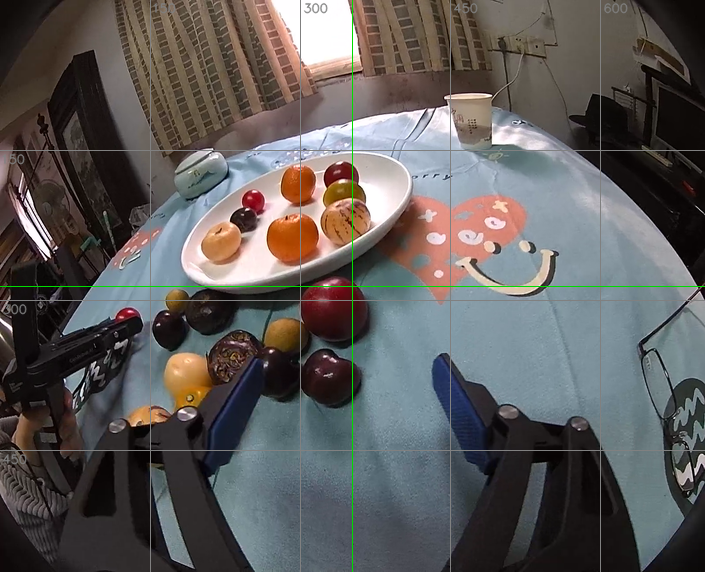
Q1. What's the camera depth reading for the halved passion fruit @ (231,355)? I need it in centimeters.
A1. 15.8 cm

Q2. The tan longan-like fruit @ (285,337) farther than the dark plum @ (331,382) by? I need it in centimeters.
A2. 2.8 cm

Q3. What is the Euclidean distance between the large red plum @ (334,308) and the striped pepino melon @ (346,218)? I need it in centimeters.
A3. 8.4 cm

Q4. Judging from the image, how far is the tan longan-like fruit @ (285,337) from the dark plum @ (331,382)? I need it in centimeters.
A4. 4.5 cm

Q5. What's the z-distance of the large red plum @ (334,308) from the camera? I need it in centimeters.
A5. 15.4 cm

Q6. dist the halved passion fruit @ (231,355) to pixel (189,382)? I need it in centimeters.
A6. 3.5 cm

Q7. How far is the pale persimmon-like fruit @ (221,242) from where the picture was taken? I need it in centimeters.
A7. 25.1 cm

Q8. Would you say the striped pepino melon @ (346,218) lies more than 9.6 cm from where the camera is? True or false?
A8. true

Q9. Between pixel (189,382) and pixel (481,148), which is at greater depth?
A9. pixel (481,148)

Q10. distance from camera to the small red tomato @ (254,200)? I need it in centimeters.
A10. 31.5 cm

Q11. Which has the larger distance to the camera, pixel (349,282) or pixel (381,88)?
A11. pixel (381,88)

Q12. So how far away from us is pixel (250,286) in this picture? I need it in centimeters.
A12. 18.2 cm

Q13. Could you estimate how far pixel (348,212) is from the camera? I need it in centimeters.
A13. 20.6 cm

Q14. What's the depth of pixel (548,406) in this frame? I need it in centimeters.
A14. 10.1 cm

